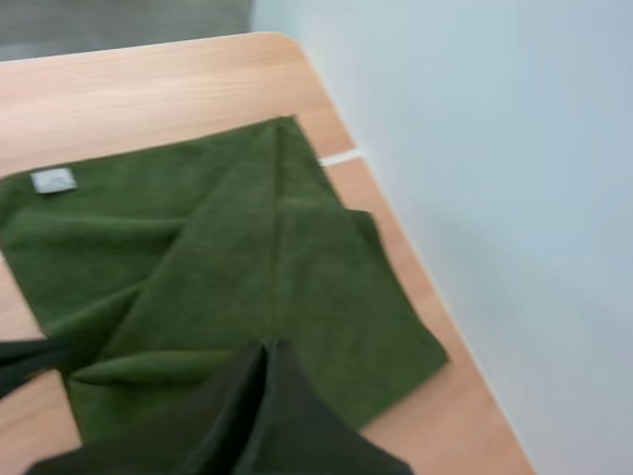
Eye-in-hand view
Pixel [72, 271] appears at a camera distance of 39.5 cm.
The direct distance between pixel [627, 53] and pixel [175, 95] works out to 44.6 cm.
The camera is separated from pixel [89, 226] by 41.7 cm.
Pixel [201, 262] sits 43.4 cm from the camera.
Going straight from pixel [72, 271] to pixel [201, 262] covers 11.9 cm.
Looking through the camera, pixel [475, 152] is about 38.6 cm away.
